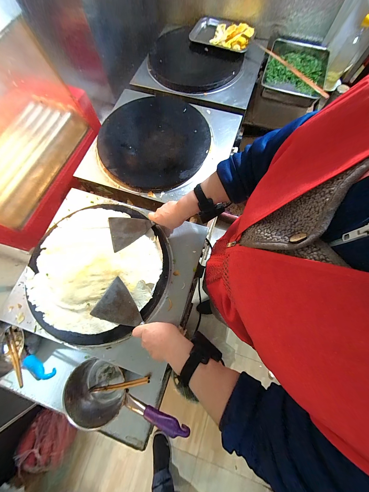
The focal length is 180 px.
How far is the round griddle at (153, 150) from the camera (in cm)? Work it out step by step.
Edge pixels: (96, 144), (211, 144)
True span ≈ 41.2 cm
Span in the image = 211 - 96 = 115 px
Depth = focal length · true span / span in the image = 180 · 41.2 / 115 = 64.5 cm
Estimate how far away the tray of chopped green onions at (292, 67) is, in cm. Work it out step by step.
Edge pixels: (258, 43), (328, 98)
True span ≈ 37.5 cm
Span in the image = √((328 - 258)² + (98 - 43)²) = 89 px
Depth = focal length · true span / span in the image = 180 · 37.5 / 89 = 75.8 cm
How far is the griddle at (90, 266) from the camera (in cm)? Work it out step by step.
Edge pixels: (26, 274), (171, 274)
True span ≈ 41.4 cm
Span in the image = 171 - 26 = 145 px
Depth = focal length · true span / span in the image = 180 · 41.4 / 145 = 51.4 cm
